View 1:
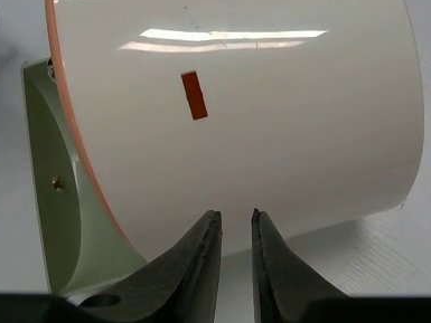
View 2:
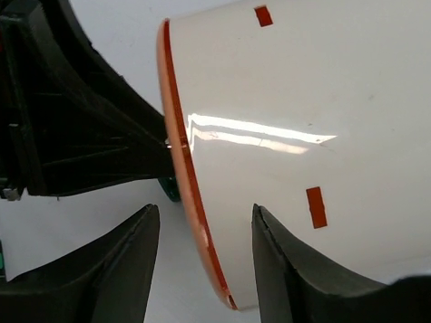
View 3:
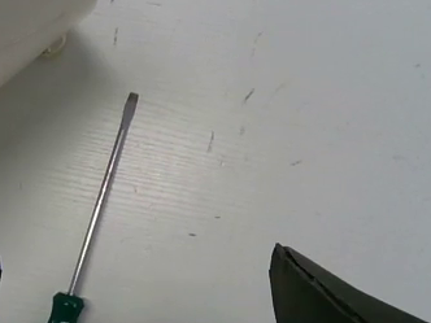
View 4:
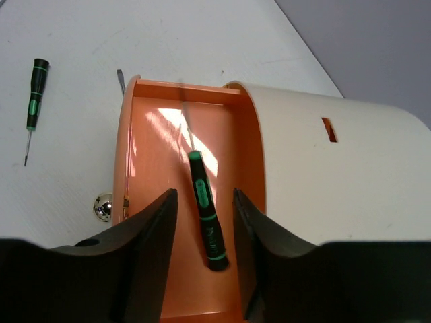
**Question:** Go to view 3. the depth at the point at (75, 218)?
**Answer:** 351 mm

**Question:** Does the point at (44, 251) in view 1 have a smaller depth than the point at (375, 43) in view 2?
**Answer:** nope

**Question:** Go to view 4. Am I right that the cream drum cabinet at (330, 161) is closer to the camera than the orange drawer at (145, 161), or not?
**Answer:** yep

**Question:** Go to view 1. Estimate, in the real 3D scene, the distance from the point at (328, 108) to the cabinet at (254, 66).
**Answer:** 41 mm

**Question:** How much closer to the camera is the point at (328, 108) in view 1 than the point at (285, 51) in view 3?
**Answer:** 184 mm

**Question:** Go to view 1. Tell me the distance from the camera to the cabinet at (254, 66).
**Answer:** 205 mm

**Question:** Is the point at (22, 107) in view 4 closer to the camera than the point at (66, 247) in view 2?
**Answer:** yep

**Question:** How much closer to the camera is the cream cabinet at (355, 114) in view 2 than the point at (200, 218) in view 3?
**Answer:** 188 mm

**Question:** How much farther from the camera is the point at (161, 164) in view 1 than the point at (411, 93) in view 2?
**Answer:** 40 mm

